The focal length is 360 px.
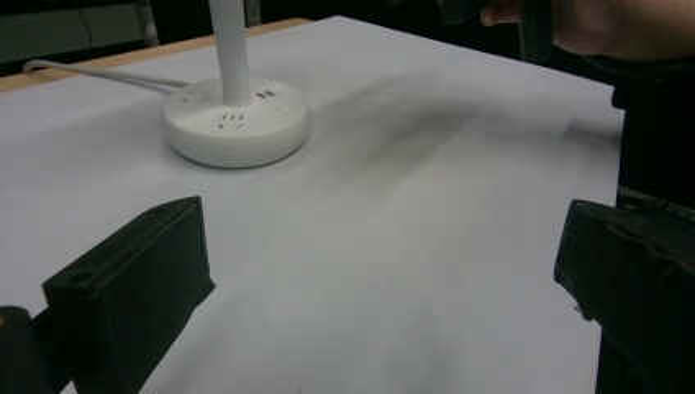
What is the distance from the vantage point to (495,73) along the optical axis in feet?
1.634

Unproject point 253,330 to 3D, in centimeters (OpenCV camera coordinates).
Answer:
(-4.5, 6.4, 16.9)

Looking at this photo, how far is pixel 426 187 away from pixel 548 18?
6.47 inches

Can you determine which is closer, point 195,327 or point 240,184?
point 195,327

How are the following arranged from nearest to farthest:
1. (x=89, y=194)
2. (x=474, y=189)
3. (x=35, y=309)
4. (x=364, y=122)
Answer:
1. (x=35, y=309)
2. (x=89, y=194)
3. (x=474, y=189)
4. (x=364, y=122)

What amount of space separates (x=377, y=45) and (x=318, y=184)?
1.242 feet

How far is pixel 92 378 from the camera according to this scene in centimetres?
6.3

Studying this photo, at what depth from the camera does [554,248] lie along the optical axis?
23.1 cm

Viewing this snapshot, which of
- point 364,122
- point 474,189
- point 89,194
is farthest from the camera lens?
point 364,122

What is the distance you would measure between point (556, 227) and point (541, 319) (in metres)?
0.086

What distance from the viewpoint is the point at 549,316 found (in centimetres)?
19.0

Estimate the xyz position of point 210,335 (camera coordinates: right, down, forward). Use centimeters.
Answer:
(-6.4, 6.5, 16.6)

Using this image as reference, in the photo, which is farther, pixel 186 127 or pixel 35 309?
pixel 186 127

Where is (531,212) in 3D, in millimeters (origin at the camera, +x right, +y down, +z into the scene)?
(134, 11, 259)

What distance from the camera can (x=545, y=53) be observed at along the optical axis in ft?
0.957

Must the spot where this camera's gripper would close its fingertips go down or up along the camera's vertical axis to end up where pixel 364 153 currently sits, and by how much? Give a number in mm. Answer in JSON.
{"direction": "up", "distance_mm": 45}

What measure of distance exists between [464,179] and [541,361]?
149 millimetres

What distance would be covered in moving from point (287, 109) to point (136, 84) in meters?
0.200

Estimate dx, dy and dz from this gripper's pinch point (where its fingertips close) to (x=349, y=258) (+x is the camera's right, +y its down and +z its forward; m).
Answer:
(-0.008, 0.029, 0.097)

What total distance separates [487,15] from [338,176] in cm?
18.7

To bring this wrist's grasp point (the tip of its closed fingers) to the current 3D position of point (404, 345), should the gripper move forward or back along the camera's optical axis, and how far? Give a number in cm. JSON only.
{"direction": "forward", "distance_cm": 5.6}

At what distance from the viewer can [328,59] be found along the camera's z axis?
48.5 cm

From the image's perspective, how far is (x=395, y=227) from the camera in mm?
235

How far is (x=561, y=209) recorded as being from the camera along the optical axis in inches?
10.45

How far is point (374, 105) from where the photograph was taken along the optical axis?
0.381 m

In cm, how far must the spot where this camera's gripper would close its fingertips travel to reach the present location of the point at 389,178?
16.8

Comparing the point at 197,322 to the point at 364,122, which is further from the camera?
the point at 364,122
